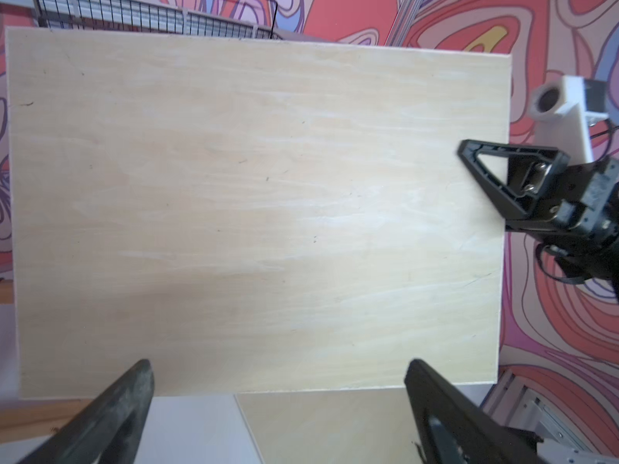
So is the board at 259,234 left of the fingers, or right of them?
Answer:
Left, that's it.
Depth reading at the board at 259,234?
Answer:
Looks like 23.2 centimetres.
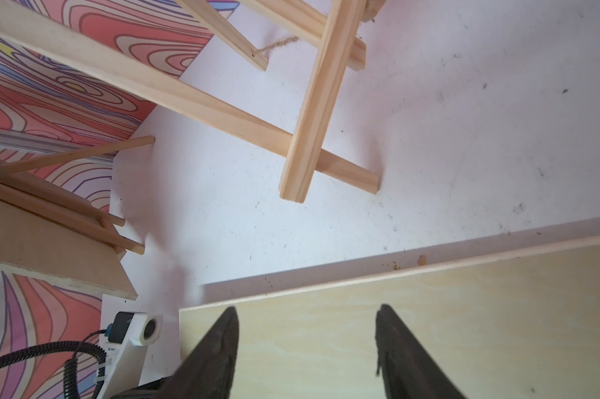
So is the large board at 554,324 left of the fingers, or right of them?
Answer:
Right, that's it.
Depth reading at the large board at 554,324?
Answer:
Looks like 12.7 centimetres.
